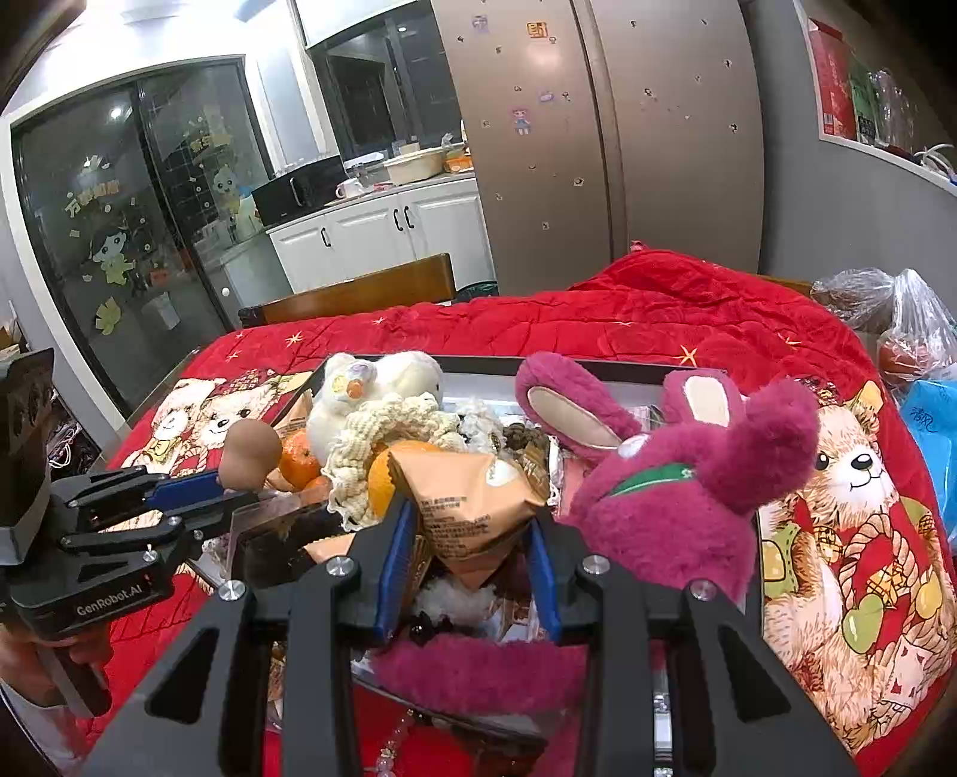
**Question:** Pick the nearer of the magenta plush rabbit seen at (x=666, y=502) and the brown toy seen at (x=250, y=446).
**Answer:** The magenta plush rabbit.

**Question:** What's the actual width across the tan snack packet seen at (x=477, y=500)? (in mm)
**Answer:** 31 mm.

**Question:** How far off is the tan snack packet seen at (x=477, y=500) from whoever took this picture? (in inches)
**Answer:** 3.8 in.

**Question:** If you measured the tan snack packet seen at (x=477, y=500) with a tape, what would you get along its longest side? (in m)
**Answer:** 0.043 m.

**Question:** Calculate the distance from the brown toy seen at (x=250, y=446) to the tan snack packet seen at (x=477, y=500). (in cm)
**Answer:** 13.5 cm.

